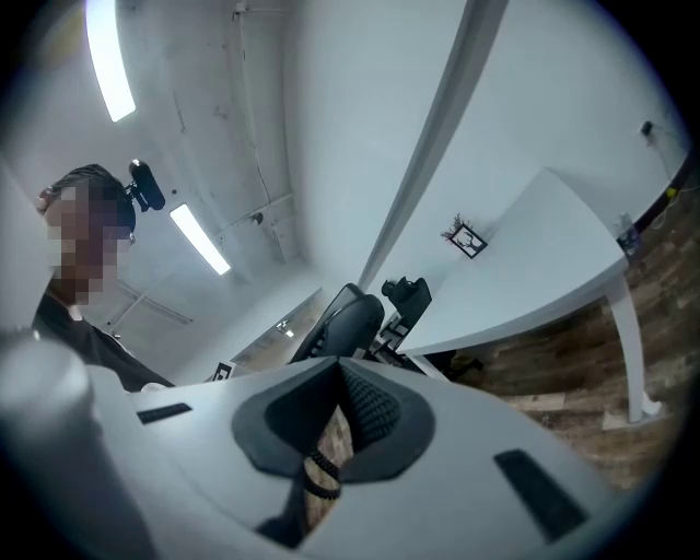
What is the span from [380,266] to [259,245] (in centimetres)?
214.3

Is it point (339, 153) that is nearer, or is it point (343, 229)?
point (339, 153)

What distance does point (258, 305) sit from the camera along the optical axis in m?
3.013

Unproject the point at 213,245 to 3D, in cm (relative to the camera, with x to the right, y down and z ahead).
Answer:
(-157.3, -38.7, 160.1)

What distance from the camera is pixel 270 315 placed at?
118.07 inches

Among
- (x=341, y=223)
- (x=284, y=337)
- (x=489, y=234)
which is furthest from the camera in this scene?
(x=284, y=337)

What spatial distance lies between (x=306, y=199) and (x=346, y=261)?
104.5 centimetres

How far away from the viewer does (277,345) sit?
4.139 meters

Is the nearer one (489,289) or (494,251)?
(489,289)

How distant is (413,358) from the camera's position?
32.07 inches

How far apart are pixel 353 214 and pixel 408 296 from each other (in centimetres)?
100.4

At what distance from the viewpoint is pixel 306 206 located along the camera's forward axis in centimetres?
223.1

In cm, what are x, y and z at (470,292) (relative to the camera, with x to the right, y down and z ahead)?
(51.8, 5.9, 60.8)

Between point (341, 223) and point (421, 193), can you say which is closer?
point (421, 193)

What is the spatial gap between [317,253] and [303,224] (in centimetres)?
56.5

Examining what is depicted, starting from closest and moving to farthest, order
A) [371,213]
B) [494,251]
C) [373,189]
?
1. [494,251]
2. [373,189]
3. [371,213]

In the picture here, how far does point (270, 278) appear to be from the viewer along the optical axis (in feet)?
10.702

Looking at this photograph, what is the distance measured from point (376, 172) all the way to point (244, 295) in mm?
3176

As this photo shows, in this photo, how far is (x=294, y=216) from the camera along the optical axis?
8.779 feet

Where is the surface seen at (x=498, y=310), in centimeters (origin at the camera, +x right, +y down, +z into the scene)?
(39.8, 8.4, 34.8)

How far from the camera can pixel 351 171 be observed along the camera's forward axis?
133.8cm

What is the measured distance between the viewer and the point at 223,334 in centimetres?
264.9

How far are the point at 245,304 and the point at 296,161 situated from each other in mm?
2699
